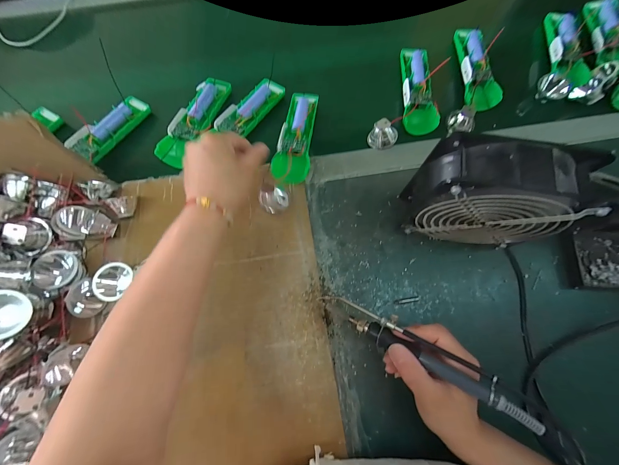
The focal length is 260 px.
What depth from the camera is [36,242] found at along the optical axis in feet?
0.985

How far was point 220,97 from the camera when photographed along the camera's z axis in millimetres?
400

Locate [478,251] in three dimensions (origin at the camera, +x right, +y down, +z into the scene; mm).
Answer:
(221, 24, 344)

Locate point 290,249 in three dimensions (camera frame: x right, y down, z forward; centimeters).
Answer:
(-2.6, 2.3, 34.7)

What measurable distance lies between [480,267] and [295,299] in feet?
0.788

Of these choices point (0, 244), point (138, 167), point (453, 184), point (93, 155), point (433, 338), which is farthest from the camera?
point (138, 167)

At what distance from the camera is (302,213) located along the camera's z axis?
0.356 metres

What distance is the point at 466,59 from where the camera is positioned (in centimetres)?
37.9

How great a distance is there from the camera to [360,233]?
35.6 cm

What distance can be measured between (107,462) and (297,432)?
0.185m

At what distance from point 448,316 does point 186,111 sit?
1.484ft

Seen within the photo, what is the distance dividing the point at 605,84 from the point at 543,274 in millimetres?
265

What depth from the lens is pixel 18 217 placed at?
0.964ft

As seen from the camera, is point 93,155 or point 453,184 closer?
point 453,184

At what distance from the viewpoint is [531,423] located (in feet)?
0.659

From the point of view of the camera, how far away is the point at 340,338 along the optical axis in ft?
1.057

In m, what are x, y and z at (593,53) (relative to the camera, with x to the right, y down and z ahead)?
(0.390, -0.246, 0.361)

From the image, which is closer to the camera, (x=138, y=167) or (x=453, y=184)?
(x=453, y=184)

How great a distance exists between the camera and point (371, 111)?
439 millimetres

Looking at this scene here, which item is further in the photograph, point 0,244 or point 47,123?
point 47,123

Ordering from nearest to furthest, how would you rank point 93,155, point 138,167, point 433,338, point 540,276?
1. point 433,338
2. point 540,276
3. point 93,155
4. point 138,167

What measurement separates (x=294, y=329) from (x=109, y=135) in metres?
0.377

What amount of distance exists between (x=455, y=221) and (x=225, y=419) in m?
0.332
